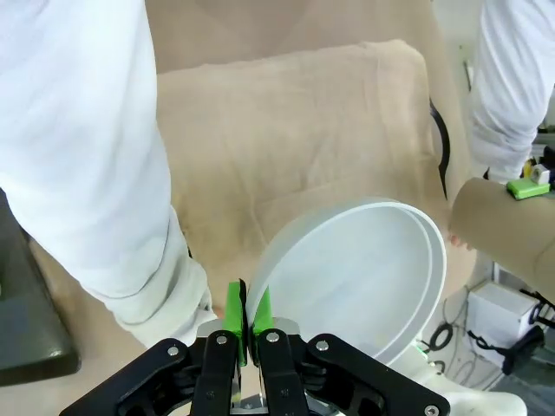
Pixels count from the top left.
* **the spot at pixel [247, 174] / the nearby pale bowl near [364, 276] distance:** 226 mm
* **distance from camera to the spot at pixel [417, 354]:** 592 mm
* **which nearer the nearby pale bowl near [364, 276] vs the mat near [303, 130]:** The nearby pale bowl
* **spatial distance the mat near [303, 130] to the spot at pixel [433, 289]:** 268 mm
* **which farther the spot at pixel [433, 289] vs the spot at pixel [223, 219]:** The spot at pixel [223, 219]
